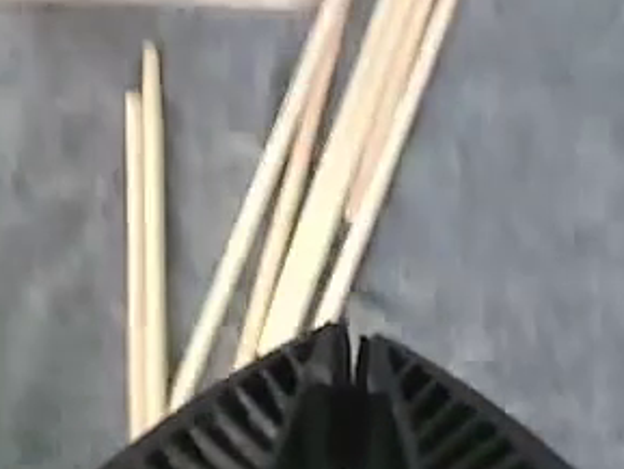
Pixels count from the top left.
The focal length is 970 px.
how far away is the loose chopsticks seen at (359, 135) from the camera in this shot
Give it in mm. Approx. 310 millimeters
Now determine: the surface at (588, 359) or the surface at (150, 31), which is farther from the camera? The surface at (150, 31)
How long would a straight line from the loose chopsticks seen at (359, 135) to the surface at (68, 186) be? Give it in mm. Approx. 100 millimeters
The surface at (128, 16) and the surface at (480, 130): distance? Give it in mm. Approx. 127 millimeters
